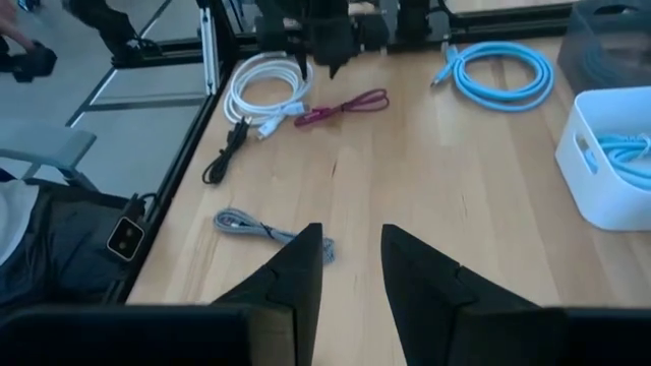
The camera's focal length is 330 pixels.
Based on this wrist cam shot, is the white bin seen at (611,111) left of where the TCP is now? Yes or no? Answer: No.
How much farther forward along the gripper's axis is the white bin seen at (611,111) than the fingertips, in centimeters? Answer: The forward offset of the white bin seen at (611,111) from the gripper's fingertips along the tool axis is 28.4 centimeters.
